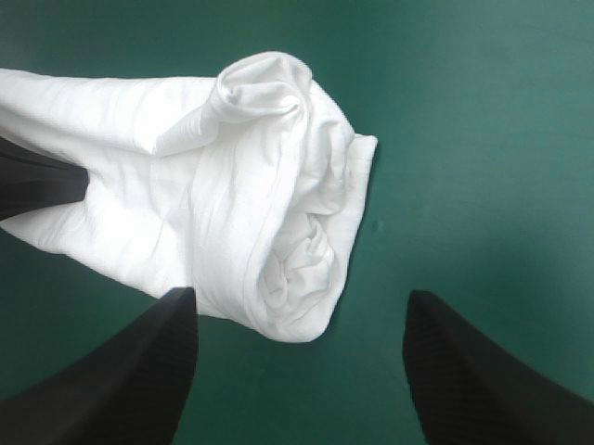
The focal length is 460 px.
### Need the closer of pixel column 191, row 53 and pixel column 433, row 356 to the camera.
pixel column 433, row 356

### How far away from the viewer does pixel column 67, row 275 sit? Give it in millimetres.
335

### Is the separation between pixel column 411, row 349 and the camera under 70 mm? True or false?
False.

